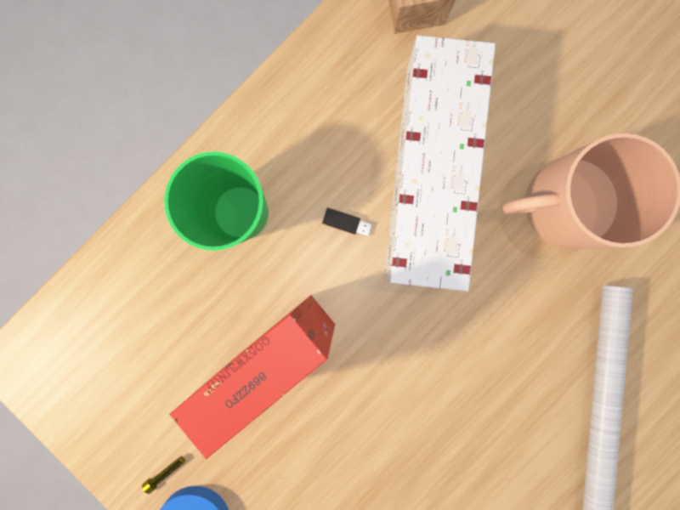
Between the box located at [257, 377] and the cup located at [215, 201], how much farther out is the latter? Answer in cm. Return JSON. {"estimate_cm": 16.2}
The plug located at [345, 222] — depth? Answer in cm. Return JSON. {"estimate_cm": 46.9}
Is the bolt located at [161, 476] less than 32 centimetres out from the lens? Return JSON. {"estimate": false}
is the point at [568, 315] closer than 90 centimetres to the camera
Return JSON. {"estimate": true}
What's the camera depth reading for the point at [232, 178]? Answer in cm. Return JSON. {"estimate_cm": 44.7}
How far apart are the bolt located at [161, 476] and the point at [232, 178] in real space, point to point? Answer in cm. Return JSON. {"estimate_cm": 29.2}
At what distance from the camera does the point at [551, 450] appear? Answer in cm. Return JSON. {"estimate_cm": 47.2}
What is the distance between the camera and the point at [206, 238]? Answer in cm. Return JSON. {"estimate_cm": 41.5}
